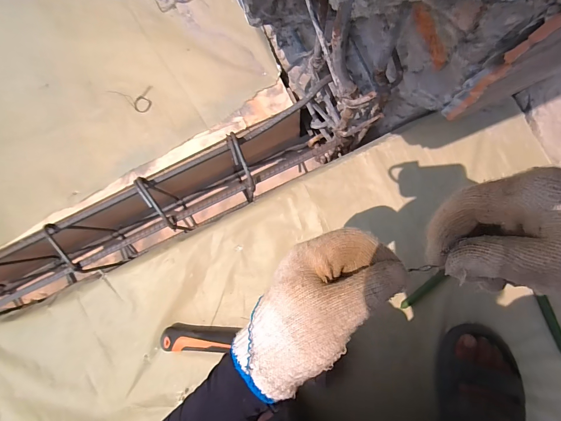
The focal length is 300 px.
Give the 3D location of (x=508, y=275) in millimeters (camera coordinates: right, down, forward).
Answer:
(146, 42, 194)

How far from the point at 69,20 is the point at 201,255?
50.5 centimetres

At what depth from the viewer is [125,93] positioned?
557mm

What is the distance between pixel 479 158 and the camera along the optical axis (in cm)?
52.3

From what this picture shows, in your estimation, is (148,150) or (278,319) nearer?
(278,319)

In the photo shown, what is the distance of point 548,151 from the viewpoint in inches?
20.55

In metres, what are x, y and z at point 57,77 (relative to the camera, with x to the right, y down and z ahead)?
(-0.407, -0.243, 0.557)

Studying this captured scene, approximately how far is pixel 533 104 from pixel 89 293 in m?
0.839

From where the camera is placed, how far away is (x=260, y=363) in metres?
0.209

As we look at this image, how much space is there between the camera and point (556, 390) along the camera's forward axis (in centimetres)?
48.5

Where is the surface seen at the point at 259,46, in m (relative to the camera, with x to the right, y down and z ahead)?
(-0.038, -0.301, 0.559)

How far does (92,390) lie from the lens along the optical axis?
53.6 cm

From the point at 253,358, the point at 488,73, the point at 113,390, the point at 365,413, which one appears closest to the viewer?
the point at 253,358

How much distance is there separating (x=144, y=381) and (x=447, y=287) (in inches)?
21.32

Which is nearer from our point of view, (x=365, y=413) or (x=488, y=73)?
(x=488, y=73)

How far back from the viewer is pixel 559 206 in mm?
176

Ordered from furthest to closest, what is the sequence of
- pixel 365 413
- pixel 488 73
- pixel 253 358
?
pixel 365 413, pixel 488 73, pixel 253 358

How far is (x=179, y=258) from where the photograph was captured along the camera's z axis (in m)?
0.548

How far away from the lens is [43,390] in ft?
1.759

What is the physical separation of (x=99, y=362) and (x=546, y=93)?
884 mm

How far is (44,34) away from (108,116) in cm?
19.5

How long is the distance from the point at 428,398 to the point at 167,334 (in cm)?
43.8
